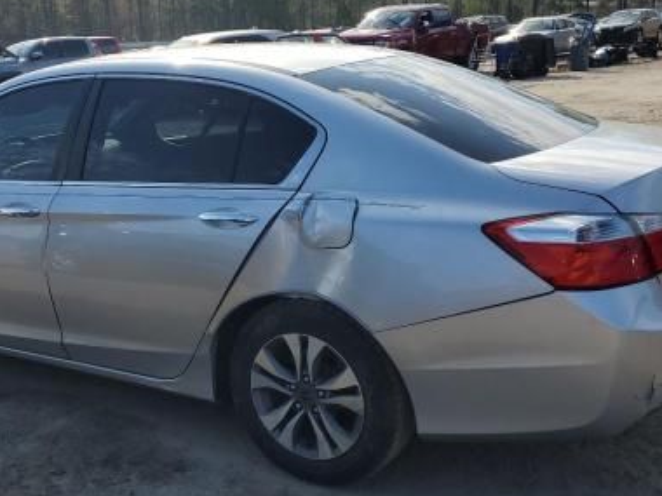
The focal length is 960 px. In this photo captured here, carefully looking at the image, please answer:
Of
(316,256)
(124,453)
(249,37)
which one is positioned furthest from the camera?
(249,37)

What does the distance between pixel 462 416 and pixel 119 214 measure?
5.03ft

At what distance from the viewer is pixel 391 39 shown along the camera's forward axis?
25.3 metres

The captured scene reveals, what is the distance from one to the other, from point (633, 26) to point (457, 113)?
110ft

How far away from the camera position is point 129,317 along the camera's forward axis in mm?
3761

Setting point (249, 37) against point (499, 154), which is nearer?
point (499, 154)

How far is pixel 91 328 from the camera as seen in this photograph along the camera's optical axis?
390 cm

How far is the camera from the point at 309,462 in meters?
3.50

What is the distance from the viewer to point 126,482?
3.62m

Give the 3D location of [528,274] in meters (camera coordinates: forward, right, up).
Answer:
(2.97, 0.60, -0.08)

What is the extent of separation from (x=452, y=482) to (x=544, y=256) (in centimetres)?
107

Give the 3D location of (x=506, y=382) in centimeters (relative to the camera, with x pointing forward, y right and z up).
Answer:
(306, 55, -42)

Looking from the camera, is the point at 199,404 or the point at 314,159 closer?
the point at 314,159

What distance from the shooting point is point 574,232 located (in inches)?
116

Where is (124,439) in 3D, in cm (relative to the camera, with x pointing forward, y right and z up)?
(398, -87, -81)

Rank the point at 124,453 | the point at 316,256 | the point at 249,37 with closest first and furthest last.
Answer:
1. the point at 316,256
2. the point at 124,453
3. the point at 249,37

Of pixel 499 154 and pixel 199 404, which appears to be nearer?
pixel 499 154

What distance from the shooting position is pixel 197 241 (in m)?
3.51

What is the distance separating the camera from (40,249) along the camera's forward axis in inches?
155

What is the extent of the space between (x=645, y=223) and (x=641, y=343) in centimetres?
38

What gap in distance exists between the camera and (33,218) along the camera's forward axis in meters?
3.96

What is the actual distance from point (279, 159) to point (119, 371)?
3.86 ft

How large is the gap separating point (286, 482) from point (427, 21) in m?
24.1
